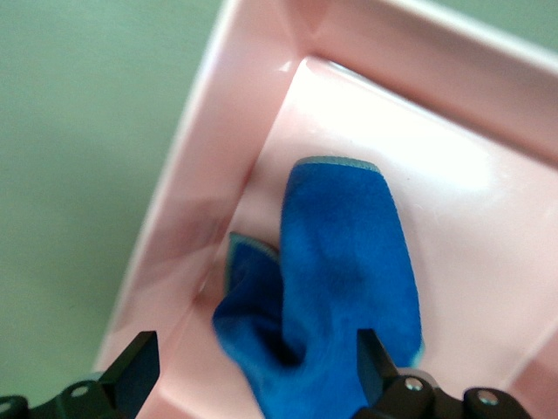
Please report the distance between the lens and the spot at (144, 338). I need it in centimeters.

13.9

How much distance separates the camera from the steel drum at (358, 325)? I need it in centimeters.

no steel drum in view

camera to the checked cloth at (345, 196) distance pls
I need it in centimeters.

checked cloth not visible

Find the cloth and give the pixel.

(343, 262)

